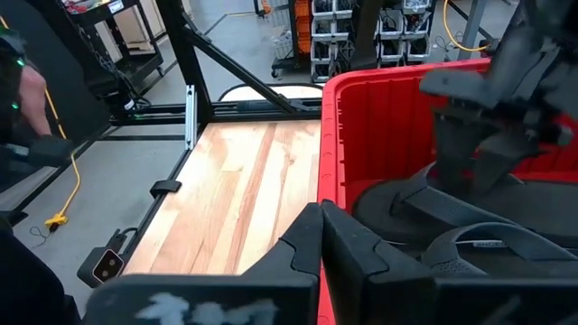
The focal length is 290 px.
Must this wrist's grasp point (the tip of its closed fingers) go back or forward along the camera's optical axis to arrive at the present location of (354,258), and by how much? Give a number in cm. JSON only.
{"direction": "back", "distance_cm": 4.5}

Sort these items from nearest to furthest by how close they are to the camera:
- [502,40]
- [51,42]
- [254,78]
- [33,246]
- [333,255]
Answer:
[333,255] → [502,40] → [254,78] → [33,246] → [51,42]

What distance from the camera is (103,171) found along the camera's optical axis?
6.749 feet

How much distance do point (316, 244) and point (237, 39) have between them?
157.10 inches

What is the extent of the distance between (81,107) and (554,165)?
9.163 feet

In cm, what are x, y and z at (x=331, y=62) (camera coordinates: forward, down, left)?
(228.8, -80.2, -32.6)

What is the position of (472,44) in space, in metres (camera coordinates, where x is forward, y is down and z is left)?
(2.285, -0.951, -1.441)

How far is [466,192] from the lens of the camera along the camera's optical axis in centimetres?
33.2

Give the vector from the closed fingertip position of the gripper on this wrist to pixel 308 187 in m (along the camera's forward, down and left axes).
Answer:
(0.431, 0.023, -0.023)

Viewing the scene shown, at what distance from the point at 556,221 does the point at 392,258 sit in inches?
13.52

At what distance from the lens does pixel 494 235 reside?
290mm

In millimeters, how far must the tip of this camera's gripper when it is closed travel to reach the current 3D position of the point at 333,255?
29

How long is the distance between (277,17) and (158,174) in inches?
72.17

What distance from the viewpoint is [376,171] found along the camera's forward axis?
51.0cm

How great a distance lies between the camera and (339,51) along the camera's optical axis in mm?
2240

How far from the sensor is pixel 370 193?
0.414m

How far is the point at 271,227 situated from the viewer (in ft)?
1.580

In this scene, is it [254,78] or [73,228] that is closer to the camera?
[254,78]

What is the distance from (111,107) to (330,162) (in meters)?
0.717

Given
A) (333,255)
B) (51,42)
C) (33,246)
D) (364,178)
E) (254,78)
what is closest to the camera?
(333,255)

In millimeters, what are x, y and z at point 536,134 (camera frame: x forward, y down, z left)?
(273, -28, -233)

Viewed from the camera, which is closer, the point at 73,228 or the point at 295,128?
the point at 295,128

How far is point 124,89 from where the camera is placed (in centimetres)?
75.5

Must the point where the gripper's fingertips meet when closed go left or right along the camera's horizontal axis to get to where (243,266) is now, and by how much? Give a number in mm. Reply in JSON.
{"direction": "left", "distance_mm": 80}

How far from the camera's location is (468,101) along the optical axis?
0.232m

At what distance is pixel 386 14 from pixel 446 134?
2129 mm

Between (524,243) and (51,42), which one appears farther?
(51,42)
